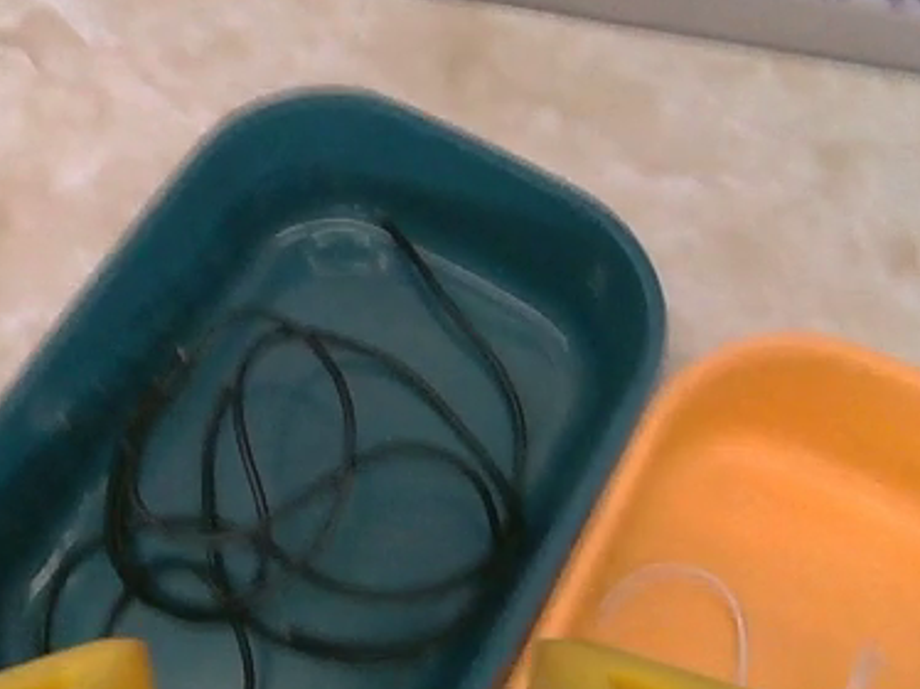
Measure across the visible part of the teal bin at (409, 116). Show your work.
True size ≈ 16.7 cm
Opposite edges: (59, 322), (515, 661)
Size in pixels = sqrt((515 - 59)^2 + (661 - 322)^2) = 568 px
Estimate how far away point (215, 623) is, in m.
0.325
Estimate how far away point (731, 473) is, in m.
0.326
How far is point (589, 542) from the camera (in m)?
0.263
